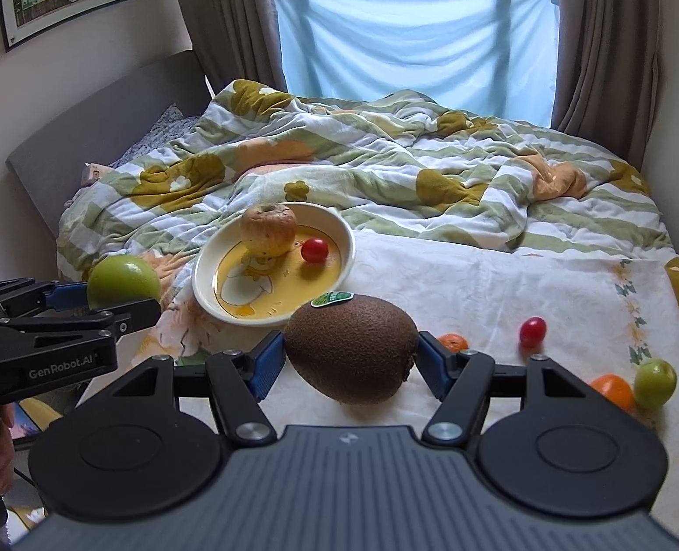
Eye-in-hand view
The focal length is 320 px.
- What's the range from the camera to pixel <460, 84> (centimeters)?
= 119.3
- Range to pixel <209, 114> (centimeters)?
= 99.8
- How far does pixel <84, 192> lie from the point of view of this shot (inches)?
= 31.4
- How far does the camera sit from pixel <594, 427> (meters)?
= 0.047
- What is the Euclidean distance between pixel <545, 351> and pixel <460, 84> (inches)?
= 52.9
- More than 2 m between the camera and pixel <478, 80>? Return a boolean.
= False
